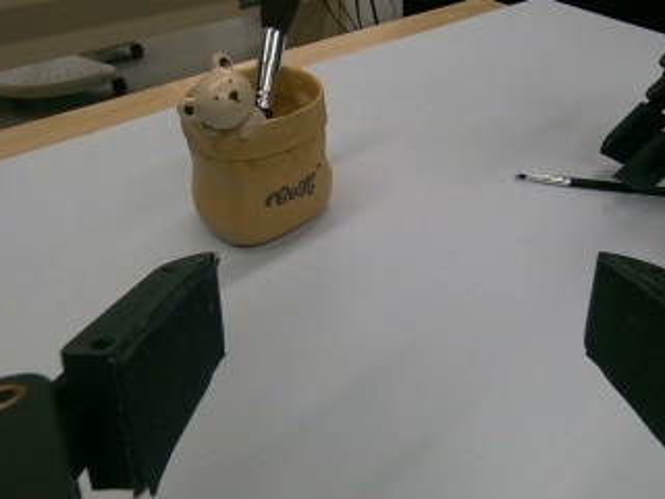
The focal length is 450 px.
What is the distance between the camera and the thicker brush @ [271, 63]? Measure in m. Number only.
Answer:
0.261
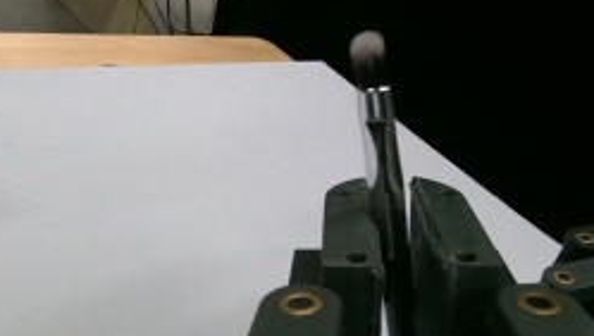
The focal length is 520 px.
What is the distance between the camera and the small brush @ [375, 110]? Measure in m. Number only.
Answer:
0.095
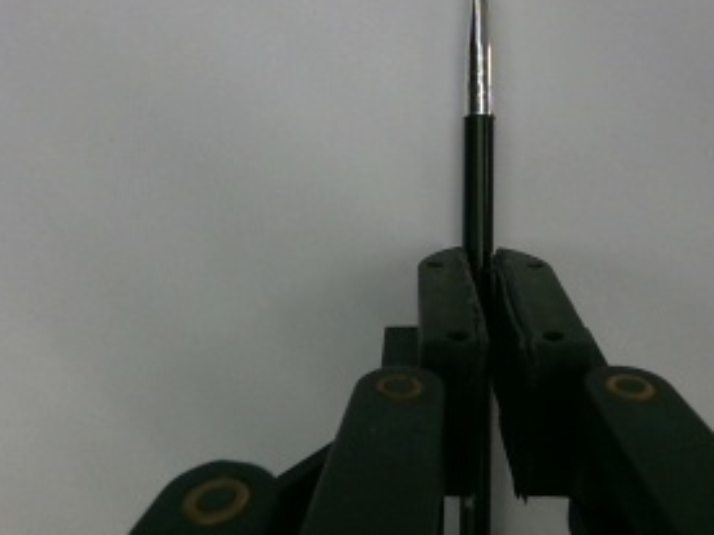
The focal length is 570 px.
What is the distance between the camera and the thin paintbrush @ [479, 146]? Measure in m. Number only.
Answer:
0.108
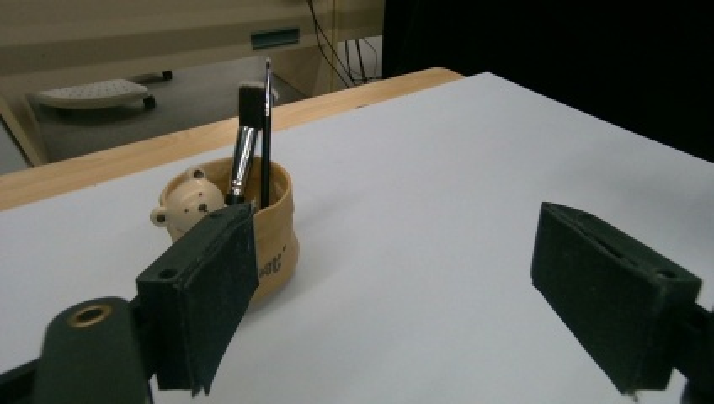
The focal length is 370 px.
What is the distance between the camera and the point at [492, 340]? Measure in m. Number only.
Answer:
0.242
